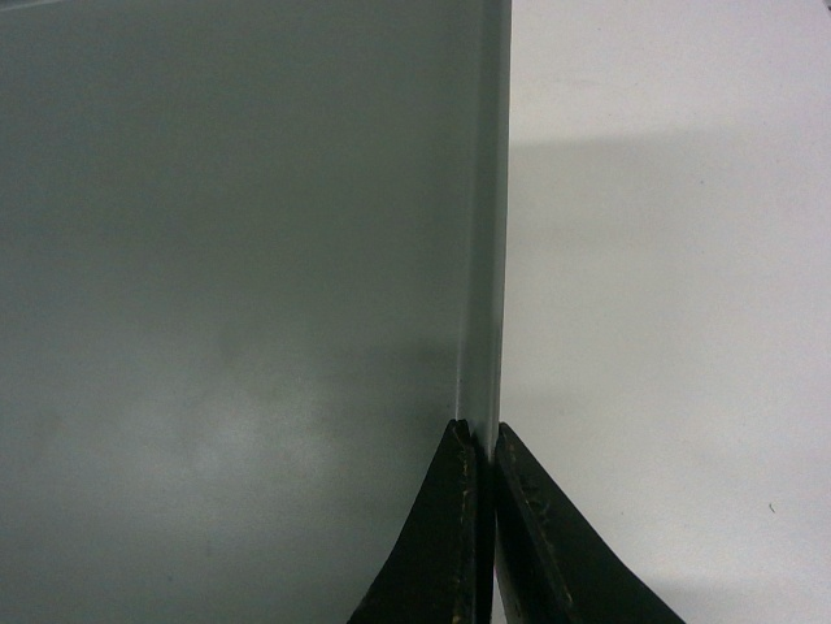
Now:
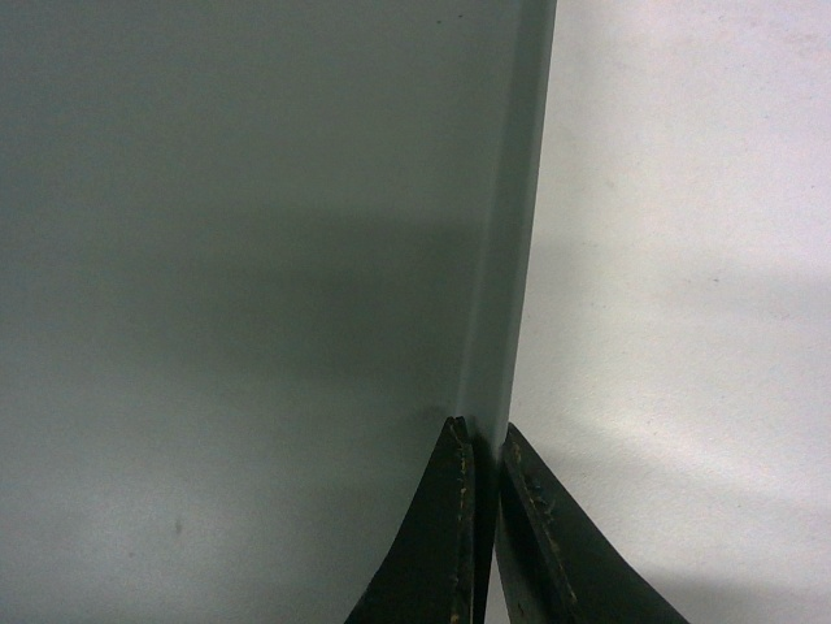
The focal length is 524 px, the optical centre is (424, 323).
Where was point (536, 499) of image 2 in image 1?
on the gripper
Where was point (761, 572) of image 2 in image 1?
[571, 293]
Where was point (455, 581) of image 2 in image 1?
on the gripper
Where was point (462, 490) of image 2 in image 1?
on the gripper
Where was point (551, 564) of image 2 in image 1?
on the gripper
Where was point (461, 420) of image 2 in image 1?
on the gripper
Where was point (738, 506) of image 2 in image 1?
[559, 271]
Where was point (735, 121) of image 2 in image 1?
[539, 128]
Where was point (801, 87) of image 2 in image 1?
[565, 109]
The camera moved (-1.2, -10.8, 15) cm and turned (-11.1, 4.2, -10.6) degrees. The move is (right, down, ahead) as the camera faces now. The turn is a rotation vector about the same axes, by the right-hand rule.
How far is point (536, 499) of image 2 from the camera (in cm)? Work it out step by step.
Same point in image 1: it moves with the camera, so can't triangulate
Depth by eye ≈ 7.7 cm
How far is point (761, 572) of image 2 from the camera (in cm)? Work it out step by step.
Same point in image 1: (571, 293)
Lens distortion: small
Corrected for the turn = (571, 293) rotated by (11.1, -4.2, 10.6) degrees = (546, 215)
Parallax in y = 215 - 572 = -357 px
Pixels from centre = 215 - 323 = -108 px
Depth = (focal length * move down - pixels from centre * move ahead) / parallax = (524 * (-10.8) - (-108) * 15) / (-357) = (-5659.2 - (-1620)) / (-357) = -4039.2 / (-357) = 11.3 cm
